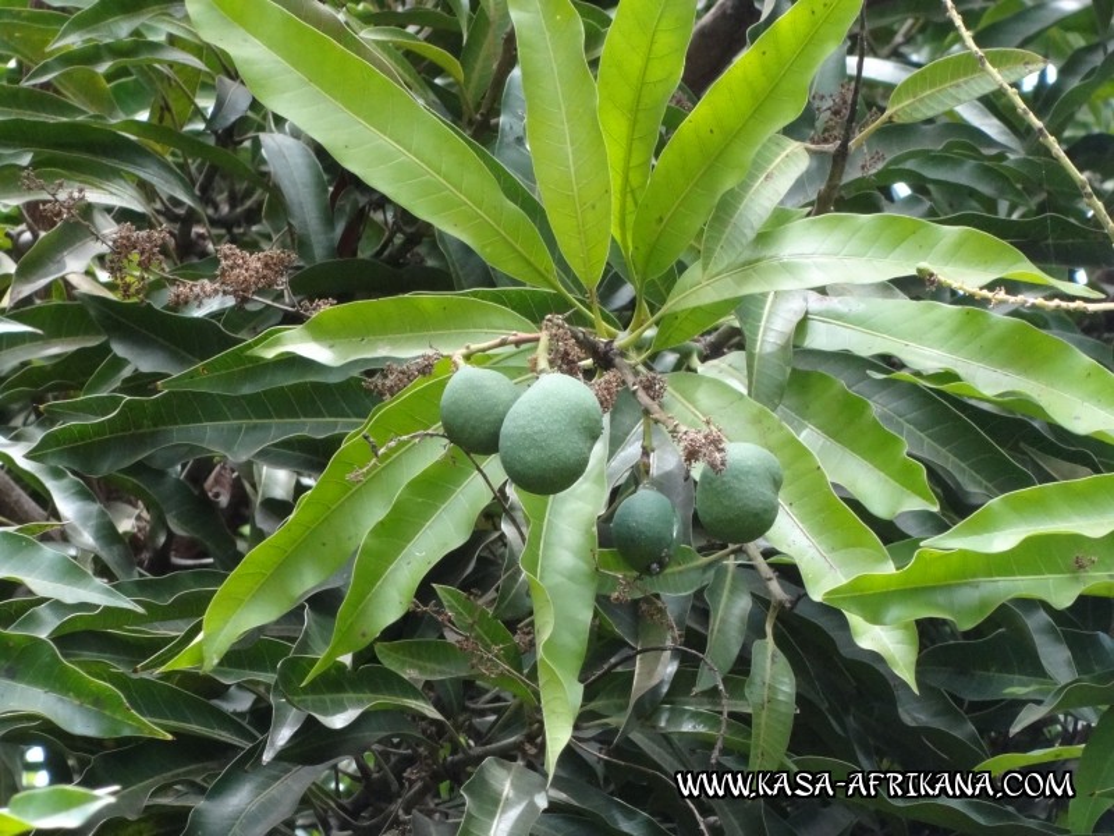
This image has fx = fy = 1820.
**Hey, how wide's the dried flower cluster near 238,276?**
roughly 4.1 centimetres

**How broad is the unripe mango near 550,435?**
roughly 6.5 centimetres

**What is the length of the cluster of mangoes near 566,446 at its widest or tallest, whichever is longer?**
roughly 19.6 centimetres

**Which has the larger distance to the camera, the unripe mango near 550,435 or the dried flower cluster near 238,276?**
the dried flower cluster

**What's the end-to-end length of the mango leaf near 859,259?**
roughly 26.6 centimetres

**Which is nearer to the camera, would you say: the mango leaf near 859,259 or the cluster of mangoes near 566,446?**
the cluster of mangoes

